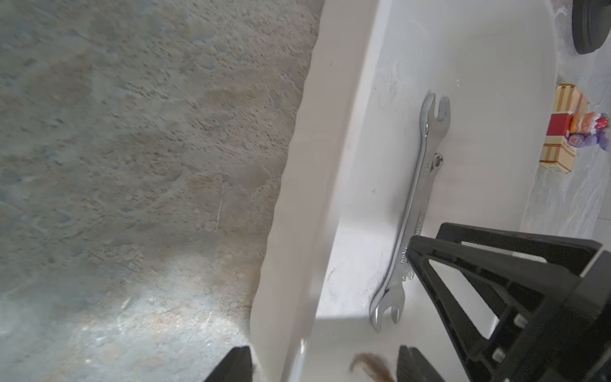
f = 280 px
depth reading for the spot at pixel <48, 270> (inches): 4.3
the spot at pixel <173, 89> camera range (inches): 4.8
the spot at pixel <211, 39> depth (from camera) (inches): 4.9
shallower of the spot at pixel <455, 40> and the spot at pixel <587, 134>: spot at pixel <455, 40>
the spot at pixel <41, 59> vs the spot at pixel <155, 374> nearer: spot at pixel <41, 59>
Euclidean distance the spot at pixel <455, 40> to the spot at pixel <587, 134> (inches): 10.4
